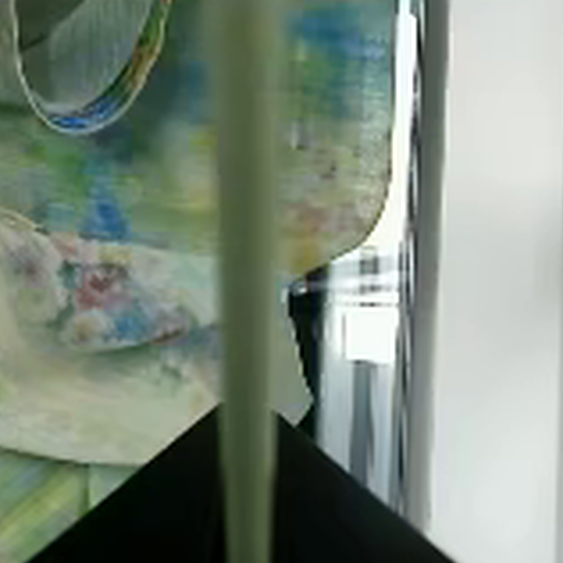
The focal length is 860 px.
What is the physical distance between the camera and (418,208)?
0.33m

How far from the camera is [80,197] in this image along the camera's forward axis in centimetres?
24.2

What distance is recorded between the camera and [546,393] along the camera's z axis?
1.142ft

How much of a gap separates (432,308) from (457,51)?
10.1 cm

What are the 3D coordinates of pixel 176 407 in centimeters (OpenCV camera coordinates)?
(-3.0, 3.7, 24.6)

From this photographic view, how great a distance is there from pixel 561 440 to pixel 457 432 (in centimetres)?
4.9

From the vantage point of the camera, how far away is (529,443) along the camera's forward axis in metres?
0.34

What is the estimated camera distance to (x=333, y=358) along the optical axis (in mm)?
311

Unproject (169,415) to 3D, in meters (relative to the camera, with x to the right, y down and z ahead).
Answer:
(-0.032, 0.039, 0.244)

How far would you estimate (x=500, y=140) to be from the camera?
0.35 meters

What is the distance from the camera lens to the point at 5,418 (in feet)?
0.74

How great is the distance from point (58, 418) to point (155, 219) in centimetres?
6.4

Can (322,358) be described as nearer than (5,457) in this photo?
No

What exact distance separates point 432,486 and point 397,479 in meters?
0.01

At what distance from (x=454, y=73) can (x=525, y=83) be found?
0.03 m

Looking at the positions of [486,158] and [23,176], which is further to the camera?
[486,158]

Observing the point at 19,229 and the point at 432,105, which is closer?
the point at 19,229

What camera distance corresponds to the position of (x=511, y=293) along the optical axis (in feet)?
1.13

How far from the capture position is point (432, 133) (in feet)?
1.10

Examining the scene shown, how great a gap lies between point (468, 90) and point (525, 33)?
3.8 centimetres

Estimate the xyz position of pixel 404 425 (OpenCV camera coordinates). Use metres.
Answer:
(0.046, 0.054, 0.322)
